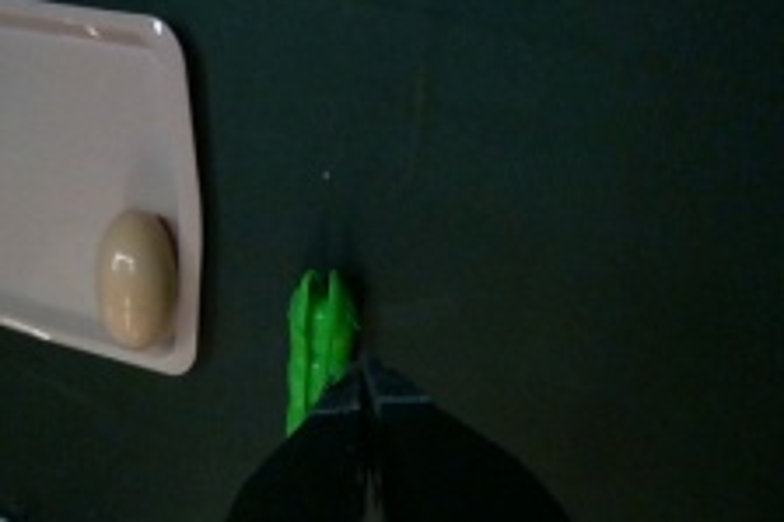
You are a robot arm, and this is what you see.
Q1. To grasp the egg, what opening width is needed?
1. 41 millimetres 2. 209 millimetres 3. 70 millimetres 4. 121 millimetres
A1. 1. 41 millimetres

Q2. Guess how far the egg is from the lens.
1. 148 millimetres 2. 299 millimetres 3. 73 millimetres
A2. 2. 299 millimetres

